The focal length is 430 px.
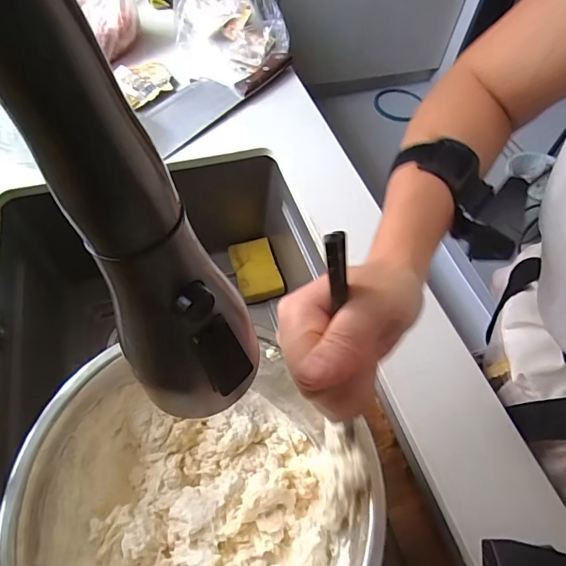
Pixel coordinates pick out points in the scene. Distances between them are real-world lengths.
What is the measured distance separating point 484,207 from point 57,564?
0.378m

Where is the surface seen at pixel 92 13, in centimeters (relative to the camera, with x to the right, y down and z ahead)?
(-29.2, -41.4, 62.9)

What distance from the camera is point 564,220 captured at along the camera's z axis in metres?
0.269

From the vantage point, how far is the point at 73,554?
0.318 metres

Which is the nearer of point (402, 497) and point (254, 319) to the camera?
point (402, 497)

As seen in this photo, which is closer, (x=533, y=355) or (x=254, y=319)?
(x=533, y=355)

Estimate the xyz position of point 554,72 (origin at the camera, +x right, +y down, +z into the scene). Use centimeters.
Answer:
(18.9, -14.7, 29.3)

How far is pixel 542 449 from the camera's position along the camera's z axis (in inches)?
15.56

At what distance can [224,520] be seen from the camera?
13.57 inches

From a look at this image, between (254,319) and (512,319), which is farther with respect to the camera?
(254,319)

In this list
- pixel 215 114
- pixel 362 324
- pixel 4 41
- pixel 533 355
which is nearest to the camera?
pixel 4 41

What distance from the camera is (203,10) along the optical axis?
0.680 metres

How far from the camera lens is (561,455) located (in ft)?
1.245

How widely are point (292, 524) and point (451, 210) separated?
26.8cm

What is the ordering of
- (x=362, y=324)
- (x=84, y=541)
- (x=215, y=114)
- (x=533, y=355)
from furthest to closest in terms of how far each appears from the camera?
(x=215, y=114) → (x=533, y=355) → (x=84, y=541) → (x=362, y=324)

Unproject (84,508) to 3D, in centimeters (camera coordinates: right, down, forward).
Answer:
(-14.9, 16.8, 33.6)

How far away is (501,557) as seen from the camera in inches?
10.84

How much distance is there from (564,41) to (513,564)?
1.089 feet

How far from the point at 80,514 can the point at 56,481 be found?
31 mm

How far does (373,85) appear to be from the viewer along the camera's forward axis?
6.676 feet

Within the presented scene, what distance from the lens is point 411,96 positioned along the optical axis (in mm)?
1978

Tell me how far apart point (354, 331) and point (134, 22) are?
27.85 inches

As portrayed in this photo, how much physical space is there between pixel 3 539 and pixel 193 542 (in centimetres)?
12.4
